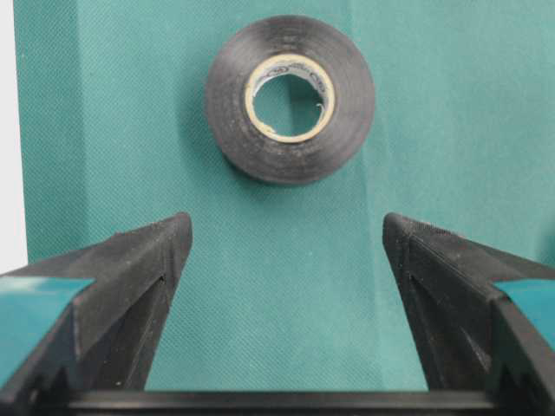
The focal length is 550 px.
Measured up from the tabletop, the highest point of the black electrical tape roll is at 1.9 cm.
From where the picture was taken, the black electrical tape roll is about 22.5 cm away.
